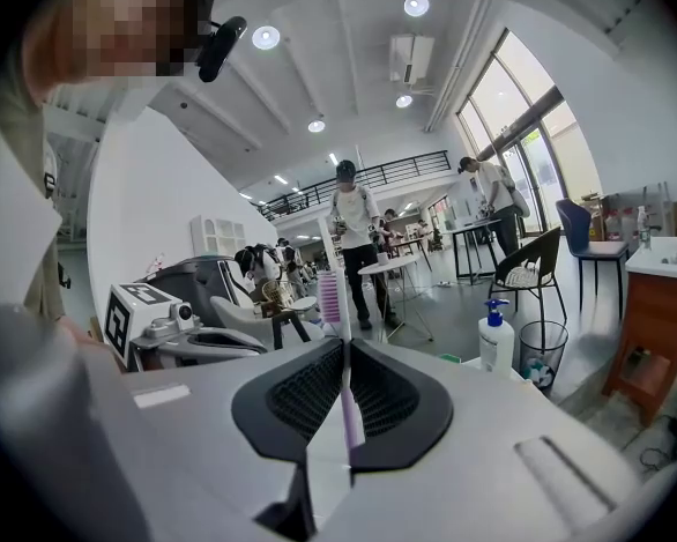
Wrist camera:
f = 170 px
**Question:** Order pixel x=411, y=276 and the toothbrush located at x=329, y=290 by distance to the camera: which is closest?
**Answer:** The toothbrush located at x=329, y=290 is closer.

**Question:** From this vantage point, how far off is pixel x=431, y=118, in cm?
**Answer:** Approximately 420.3 centimeters.

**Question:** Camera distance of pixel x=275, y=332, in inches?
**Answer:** 30.2 inches from the camera.

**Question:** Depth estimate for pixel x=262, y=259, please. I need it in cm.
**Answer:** The depth is 187.0 centimeters.

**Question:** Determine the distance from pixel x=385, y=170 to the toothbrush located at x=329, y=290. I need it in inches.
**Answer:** roughly 267.1 inches

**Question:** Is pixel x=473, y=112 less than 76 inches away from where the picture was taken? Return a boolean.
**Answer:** False

